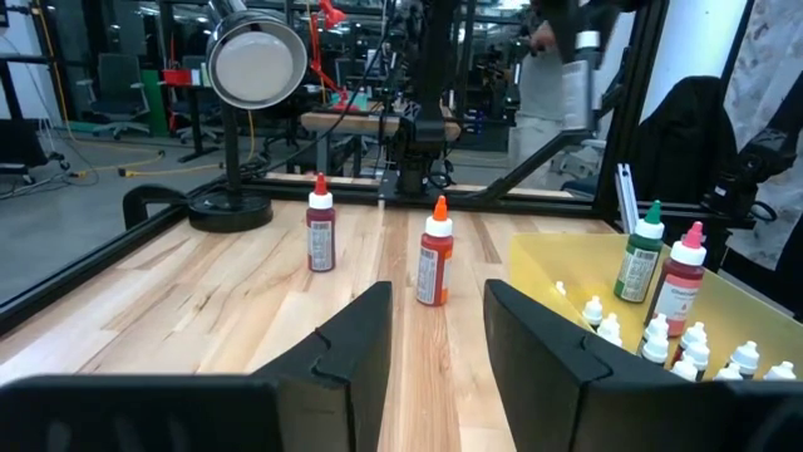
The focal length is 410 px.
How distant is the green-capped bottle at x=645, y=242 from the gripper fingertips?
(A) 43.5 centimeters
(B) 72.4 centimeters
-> A
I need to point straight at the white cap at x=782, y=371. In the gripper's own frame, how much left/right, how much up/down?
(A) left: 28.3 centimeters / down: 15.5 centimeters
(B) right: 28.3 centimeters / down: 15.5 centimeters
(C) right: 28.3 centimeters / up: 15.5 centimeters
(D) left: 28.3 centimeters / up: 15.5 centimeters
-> B
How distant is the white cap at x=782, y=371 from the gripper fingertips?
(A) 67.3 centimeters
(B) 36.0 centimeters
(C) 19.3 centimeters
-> B
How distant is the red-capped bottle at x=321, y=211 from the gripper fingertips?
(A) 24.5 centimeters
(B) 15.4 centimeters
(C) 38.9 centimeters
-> C
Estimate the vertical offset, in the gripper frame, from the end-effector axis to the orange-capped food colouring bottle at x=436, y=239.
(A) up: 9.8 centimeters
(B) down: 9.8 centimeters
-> B
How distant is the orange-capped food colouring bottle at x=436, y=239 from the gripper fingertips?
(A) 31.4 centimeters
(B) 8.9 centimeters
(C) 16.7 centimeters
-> A
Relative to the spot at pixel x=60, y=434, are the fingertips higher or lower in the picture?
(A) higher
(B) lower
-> A
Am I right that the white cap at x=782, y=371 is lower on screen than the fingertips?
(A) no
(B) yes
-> B
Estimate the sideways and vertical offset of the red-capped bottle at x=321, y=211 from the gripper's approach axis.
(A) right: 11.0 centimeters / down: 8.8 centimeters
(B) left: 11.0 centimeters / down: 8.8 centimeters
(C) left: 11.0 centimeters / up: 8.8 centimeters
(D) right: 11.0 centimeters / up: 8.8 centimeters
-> B
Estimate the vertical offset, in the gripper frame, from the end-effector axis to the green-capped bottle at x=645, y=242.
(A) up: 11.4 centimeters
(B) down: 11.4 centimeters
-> B
